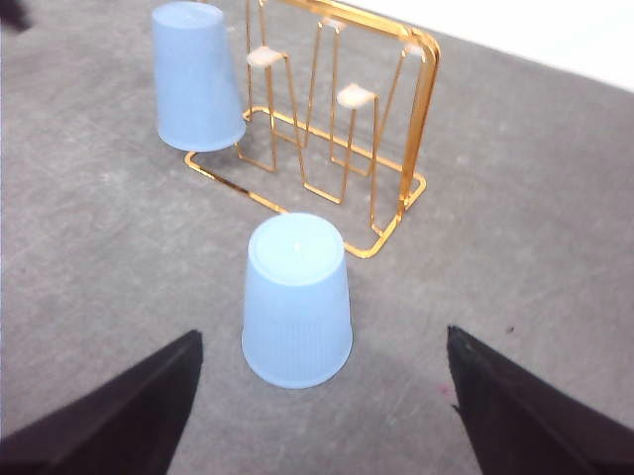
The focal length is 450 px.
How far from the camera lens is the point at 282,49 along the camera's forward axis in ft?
2.108

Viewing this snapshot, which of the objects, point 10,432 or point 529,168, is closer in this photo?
point 10,432

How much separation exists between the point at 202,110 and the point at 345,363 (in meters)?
0.246

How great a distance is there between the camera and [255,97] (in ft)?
1.832

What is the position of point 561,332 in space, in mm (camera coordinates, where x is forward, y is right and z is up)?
(356, 186, -76)

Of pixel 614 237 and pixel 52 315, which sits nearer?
pixel 52 315

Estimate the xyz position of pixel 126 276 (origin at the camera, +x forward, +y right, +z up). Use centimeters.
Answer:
(37.4, -16.6, -3.3)

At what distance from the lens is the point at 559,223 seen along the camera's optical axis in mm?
435

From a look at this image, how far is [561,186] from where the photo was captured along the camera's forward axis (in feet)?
1.539

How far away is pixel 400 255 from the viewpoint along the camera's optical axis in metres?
0.401

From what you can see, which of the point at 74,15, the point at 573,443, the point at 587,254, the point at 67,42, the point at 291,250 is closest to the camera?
the point at 573,443

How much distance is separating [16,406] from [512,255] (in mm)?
403

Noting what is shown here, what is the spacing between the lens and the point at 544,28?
0.621 meters

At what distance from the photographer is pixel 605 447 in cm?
7.0

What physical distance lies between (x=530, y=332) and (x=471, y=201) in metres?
0.147

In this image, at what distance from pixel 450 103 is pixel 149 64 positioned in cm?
39.7

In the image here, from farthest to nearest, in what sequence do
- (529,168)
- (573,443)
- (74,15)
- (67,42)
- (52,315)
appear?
(74,15), (67,42), (529,168), (52,315), (573,443)

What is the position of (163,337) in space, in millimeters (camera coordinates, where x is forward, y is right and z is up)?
(339, -122, -77)

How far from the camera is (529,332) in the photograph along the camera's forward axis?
0.354 metres

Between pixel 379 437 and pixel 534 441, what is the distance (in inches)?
9.26

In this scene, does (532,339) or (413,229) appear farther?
(413,229)

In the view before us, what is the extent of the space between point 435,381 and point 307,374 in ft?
0.308

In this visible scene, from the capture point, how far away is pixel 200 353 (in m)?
0.122
